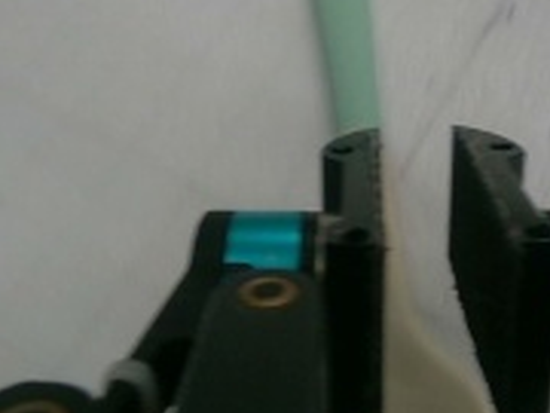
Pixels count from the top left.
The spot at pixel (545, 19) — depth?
Around 14.7 centimetres.
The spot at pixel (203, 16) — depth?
Around 17.0 centimetres.
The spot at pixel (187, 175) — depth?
Around 15.2 centimetres.
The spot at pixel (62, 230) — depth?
Around 15.4 centimetres.
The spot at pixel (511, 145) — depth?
Around 9.4 centimetres.
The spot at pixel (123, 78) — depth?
Around 16.8 centimetres.
